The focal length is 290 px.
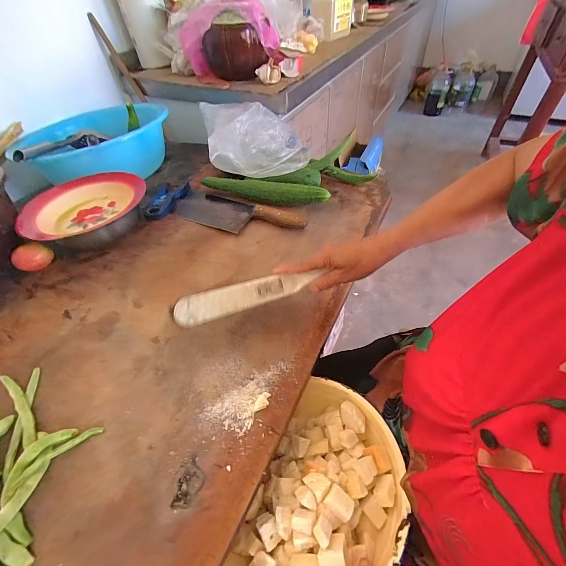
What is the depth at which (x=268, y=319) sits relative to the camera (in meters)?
0.46

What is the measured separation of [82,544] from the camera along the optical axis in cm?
29.2

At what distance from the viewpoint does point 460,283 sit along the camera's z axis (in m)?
1.27

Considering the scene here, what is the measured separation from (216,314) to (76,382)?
8.41 inches

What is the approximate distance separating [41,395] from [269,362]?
0.985 ft

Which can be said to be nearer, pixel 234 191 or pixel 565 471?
pixel 565 471

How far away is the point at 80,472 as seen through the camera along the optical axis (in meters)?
0.33

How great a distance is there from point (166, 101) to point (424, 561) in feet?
4.08

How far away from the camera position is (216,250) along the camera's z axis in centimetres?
56.5

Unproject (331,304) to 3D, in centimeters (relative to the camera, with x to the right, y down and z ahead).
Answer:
(7.8, 3.5, 47.5)

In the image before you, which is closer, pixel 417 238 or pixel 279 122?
pixel 417 238

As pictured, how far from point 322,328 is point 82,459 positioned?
340 mm

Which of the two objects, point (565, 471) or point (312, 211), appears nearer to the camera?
point (565, 471)

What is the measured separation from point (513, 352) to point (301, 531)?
0.28 m

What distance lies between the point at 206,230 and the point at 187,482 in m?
0.43

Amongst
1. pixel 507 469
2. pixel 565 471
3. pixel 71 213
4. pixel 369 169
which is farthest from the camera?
pixel 369 169

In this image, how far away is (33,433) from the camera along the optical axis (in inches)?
13.69

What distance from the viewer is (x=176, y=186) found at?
2.367ft

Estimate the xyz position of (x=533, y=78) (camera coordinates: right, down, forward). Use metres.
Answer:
(1.669, -1.364, 1.968)

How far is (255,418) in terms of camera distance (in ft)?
1.21

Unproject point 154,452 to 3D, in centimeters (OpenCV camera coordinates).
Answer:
(-15.0, 19.9, 34.6)

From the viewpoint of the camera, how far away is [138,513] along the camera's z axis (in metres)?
0.31

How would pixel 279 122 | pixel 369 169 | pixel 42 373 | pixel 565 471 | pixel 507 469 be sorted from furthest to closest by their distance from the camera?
pixel 369 169
pixel 279 122
pixel 42 373
pixel 507 469
pixel 565 471
